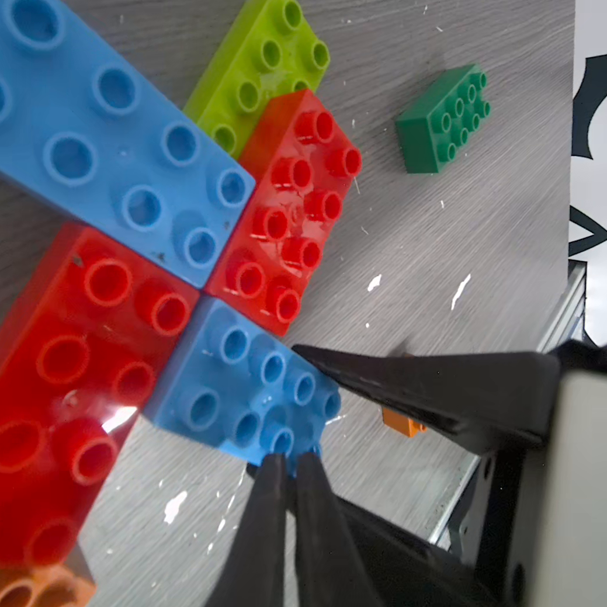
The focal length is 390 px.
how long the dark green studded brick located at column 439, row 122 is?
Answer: About 7.0 cm.
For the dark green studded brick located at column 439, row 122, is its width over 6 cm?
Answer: No.
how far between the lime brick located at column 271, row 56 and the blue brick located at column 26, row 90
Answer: About 7.5 cm.
